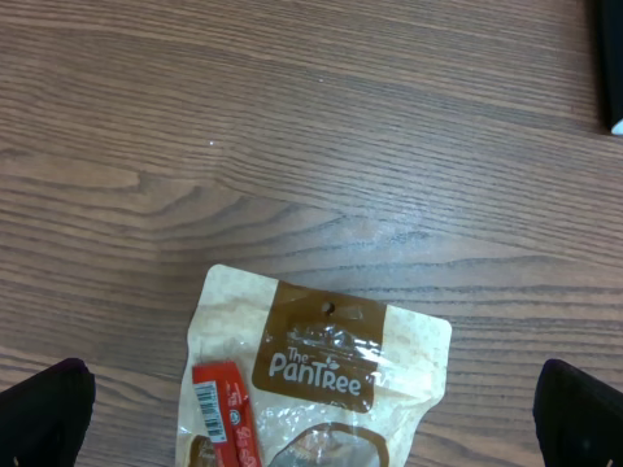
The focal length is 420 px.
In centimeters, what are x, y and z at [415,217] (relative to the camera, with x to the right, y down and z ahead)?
(6.7, -1.0, 27.1)

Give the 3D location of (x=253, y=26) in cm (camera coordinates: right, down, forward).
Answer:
(-3.8, -13.5, 27.4)

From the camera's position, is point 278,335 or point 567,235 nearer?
point 278,335

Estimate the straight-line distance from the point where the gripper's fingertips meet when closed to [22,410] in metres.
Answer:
0.054

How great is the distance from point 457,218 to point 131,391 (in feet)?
0.759

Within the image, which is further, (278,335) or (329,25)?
(329,25)

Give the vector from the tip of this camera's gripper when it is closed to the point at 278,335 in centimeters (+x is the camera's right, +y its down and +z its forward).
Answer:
(-1.7, 2.5, 15.0)

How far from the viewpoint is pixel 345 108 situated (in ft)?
0.895

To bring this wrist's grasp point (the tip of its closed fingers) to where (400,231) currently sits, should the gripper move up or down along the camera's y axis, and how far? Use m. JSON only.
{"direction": "up", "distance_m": 0.035}

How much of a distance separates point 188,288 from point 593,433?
22.8cm

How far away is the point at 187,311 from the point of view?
0.858 ft

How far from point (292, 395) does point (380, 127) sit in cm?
17.2

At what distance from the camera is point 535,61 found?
11.00 inches

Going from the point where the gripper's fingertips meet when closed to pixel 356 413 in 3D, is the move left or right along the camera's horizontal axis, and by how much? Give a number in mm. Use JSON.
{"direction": "right", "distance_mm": 27}

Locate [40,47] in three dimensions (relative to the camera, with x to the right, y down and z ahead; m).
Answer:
(-0.174, -0.120, 0.267)

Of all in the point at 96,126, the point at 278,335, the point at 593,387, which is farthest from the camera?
the point at 96,126

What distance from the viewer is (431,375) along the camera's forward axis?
0.252 m

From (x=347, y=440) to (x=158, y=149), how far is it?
0.208 m

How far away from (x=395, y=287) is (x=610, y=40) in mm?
205

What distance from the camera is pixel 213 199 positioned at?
0.266 meters

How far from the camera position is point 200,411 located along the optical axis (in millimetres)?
252

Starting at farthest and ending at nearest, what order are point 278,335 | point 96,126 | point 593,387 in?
point 96,126, point 278,335, point 593,387

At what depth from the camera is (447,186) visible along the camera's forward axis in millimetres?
273

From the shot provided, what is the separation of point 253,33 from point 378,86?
8.8cm

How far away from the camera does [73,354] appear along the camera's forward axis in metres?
0.257

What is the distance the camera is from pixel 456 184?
0.895ft
